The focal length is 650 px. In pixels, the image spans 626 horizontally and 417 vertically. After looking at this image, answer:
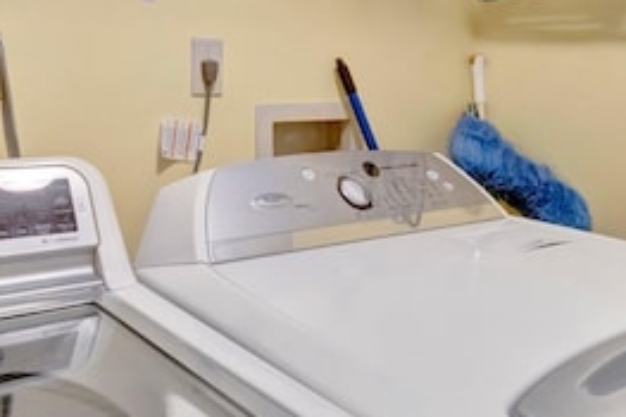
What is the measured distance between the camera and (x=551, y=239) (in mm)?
1174

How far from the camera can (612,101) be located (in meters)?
1.58

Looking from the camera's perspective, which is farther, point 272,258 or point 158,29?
point 158,29

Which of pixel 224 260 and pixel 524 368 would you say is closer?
pixel 524 368

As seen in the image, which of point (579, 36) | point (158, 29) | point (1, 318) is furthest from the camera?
point (579, 36)

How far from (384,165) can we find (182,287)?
1.66ft

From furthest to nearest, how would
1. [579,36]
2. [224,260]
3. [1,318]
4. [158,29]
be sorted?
[579,36]
[158,29]
[224,260]
[1,318]

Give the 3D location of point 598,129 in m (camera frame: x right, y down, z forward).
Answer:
(0.66, -0.20, 1.62)

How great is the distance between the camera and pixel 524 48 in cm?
173

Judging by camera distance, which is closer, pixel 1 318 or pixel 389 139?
pixel 1 318

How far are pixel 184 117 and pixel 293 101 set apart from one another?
0.93 feet

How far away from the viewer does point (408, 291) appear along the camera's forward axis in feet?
2.94

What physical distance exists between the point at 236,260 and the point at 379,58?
2.72ft

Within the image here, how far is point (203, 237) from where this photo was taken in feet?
3.23

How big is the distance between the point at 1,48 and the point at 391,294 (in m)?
0.75

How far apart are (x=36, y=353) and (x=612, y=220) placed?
134 cm

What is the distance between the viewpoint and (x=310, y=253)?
3.42ft

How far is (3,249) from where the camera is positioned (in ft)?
2.73

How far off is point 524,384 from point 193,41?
935 mm

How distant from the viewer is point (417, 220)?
48.4 inches

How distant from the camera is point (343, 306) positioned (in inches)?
32.9

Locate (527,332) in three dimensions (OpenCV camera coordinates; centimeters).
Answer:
(23, 13, 78)

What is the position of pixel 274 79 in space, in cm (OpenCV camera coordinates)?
(-9, -30, 145)
